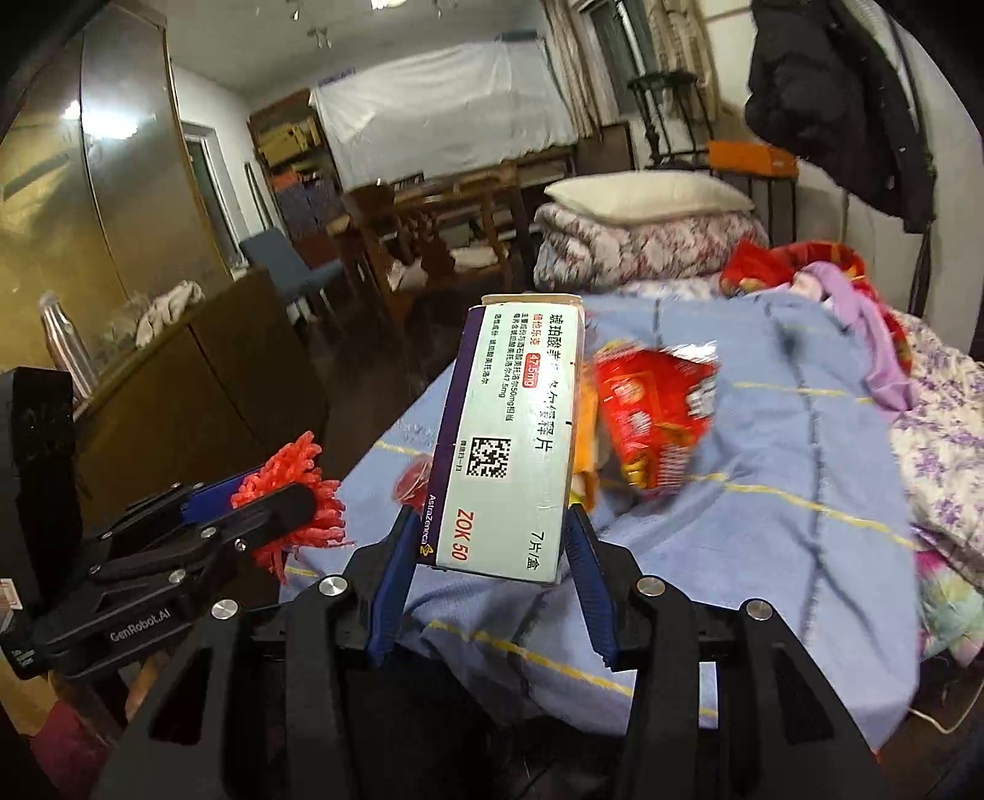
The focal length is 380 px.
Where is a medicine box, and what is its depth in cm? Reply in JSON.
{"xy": [511, 450], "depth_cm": 12.3}
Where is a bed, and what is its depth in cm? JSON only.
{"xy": [800, 493], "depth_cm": 20.2}
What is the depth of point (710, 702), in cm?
13.3
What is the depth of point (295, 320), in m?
2.70
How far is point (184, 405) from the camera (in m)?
0.57
